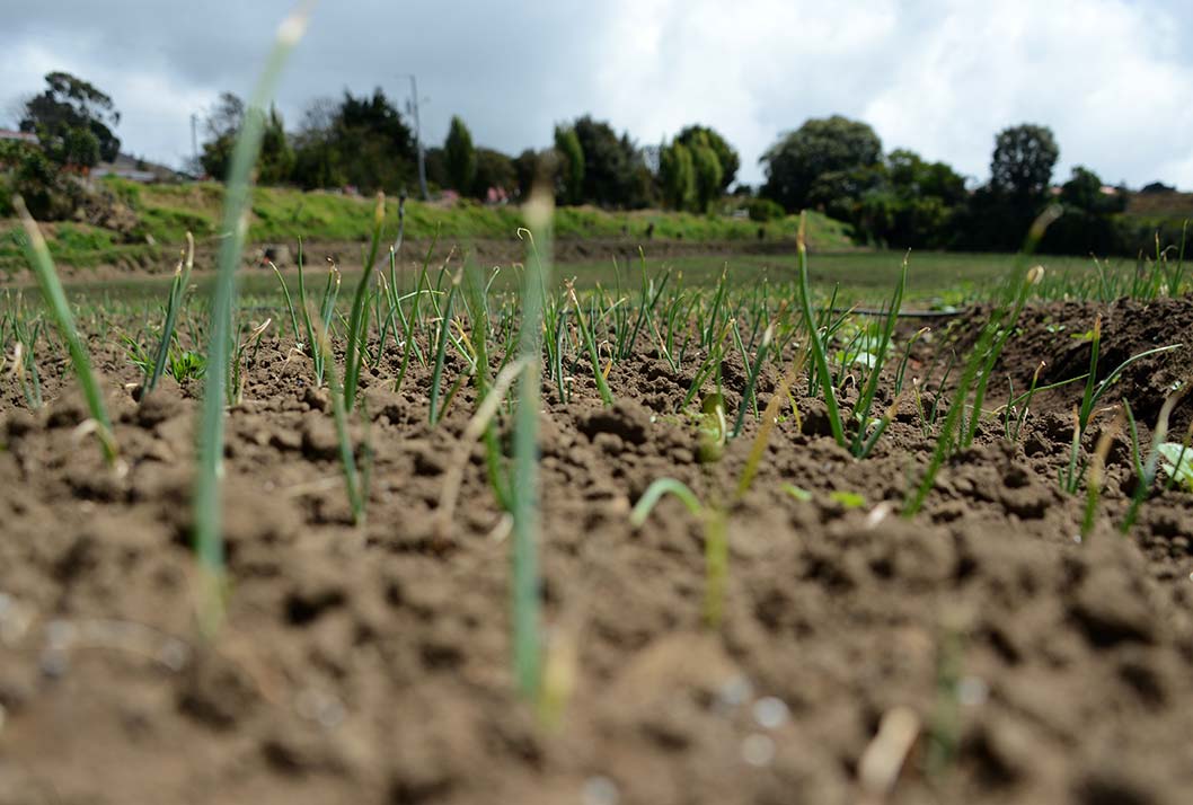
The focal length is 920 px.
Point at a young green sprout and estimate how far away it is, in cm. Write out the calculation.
Location: (65, 329)
Edges: (18, 196), (114, 466)
Apparent span = sqrt((114 - 18)^2 + (466 - 196)^2) = 287 px
Real span: about 14.0 cm
Depth = focal length * real span / apparent span = 920 * 14.0 / 287 = 44.9 cm
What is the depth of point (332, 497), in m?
0.455
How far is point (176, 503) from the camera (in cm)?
44.2
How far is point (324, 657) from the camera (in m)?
0.430
